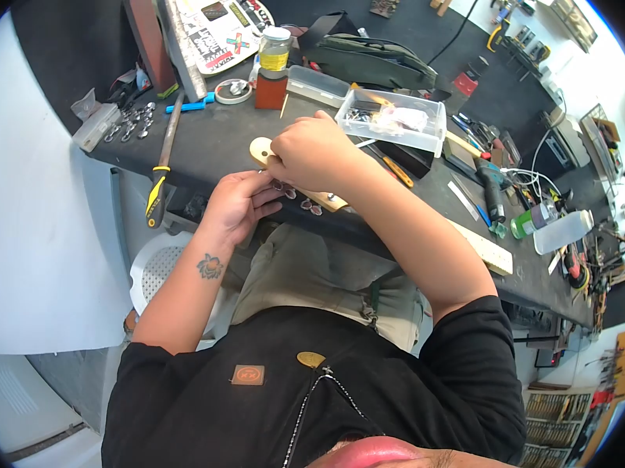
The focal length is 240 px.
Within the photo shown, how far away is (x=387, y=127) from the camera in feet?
1.451

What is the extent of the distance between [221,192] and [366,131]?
0.331 m

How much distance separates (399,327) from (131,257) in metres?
0.899

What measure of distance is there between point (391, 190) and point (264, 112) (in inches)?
13.25

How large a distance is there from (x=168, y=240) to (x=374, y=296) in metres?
0.609

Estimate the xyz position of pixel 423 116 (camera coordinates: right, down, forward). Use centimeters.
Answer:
(24.7, -25.5, 43.9)

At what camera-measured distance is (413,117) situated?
0.442 m

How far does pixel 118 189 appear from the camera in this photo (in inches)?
20.98

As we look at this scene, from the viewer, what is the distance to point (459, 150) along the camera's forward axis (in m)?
0.522

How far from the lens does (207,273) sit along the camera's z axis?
1.031ft

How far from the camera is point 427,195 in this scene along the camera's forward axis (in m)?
0.486

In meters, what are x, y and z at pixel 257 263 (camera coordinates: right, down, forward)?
(-0.138, 0.076, 0.594)

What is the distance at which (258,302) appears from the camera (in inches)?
20.62

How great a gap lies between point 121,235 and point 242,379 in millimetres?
699

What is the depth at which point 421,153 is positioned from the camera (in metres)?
0.459

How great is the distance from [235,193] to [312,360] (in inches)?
10.05

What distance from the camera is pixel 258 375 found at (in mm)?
232

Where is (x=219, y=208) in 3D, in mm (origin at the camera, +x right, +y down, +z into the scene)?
(-126, -34, 308)
